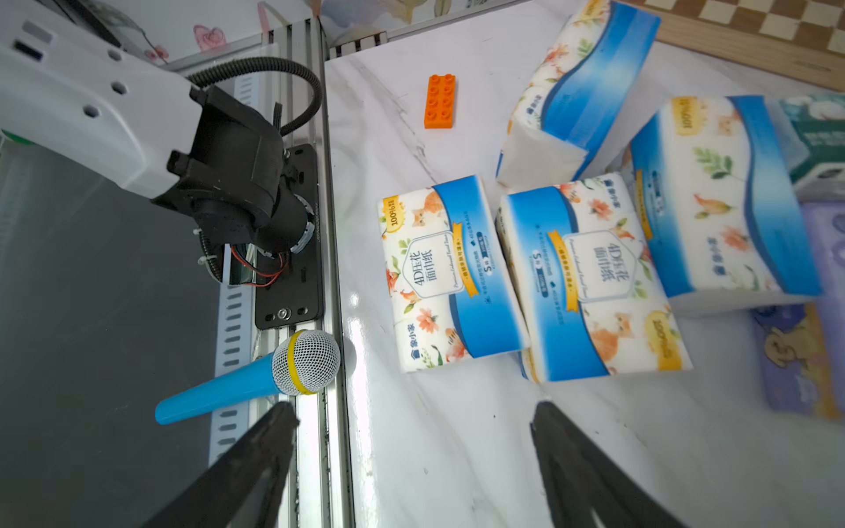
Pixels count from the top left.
[request] Is the pixel column number of the blue toy microphone higher than that of the image's centre column?
[reply] no
[request] Which word wrongly describes where the blue toy microphone is relative to the orange toy brick at 439,102, right or left?
[reply] right
[request] If this photo were rotated 180 degrees, which would then sit nearer the top edge, the orange toy brick at 439,102 or the blue toy microphone?
[reply] the blue toy microphone
[request] After rotating the image 180 degrees, would the blue toy microphone be shown lower than the orange toy brick at 439,102?
[reply] no
